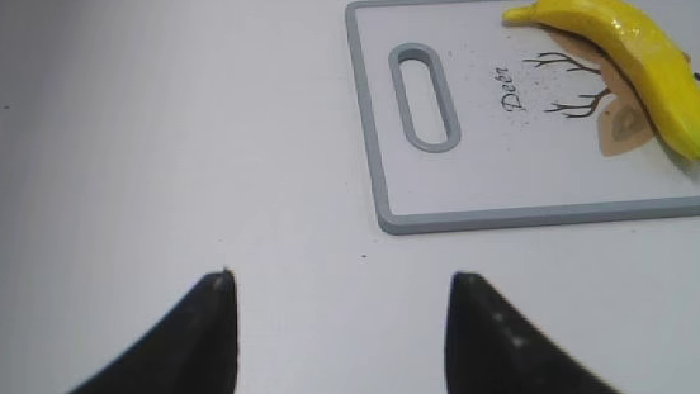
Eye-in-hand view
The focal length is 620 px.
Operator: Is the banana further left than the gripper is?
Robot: no
